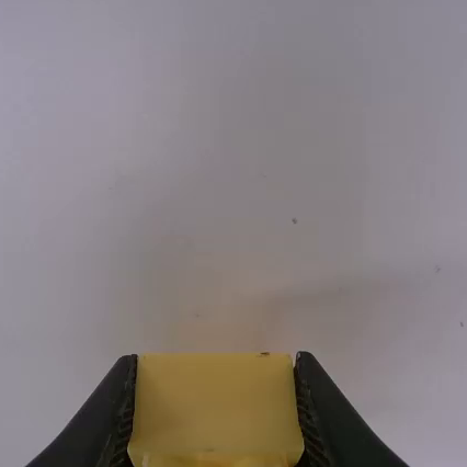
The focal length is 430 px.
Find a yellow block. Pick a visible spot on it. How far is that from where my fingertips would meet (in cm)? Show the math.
Where the fingertips would meet: at (218, 379), depth: about 9.5 cm
Yellow block: at (215, 417), depth: about 8.0 cm
Forward = object depth - fingertip depth = 8.0 - 9.5 = -1.5 cm
Right of the fingertips: about -0.1 cm
Down from the fingertips: about 0.2 cm
Distance = sqrt(forward^2 + right^2 + down^2) = sqrt((-1.5)^2 + (-0.1)^2 + 0.2^2) = 1.5 cm
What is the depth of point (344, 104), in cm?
10.1
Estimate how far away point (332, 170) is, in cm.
10.5
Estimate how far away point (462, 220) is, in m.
0.108
